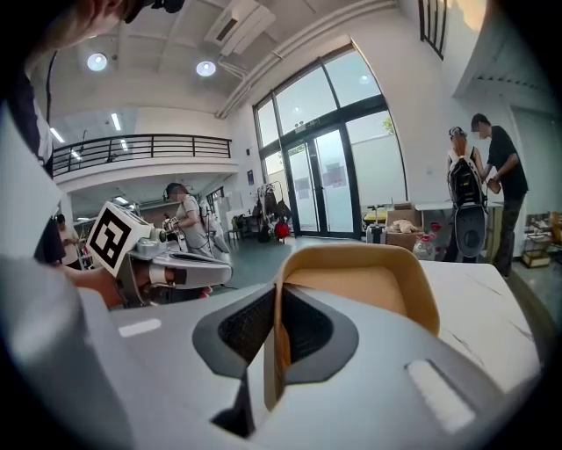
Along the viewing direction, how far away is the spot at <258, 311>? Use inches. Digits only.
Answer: 3.0
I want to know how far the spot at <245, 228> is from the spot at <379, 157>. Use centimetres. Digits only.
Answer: 404.9
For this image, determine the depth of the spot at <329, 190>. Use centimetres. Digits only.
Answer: 277.5
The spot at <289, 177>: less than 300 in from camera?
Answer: yep
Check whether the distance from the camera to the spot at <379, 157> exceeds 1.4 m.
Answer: yep
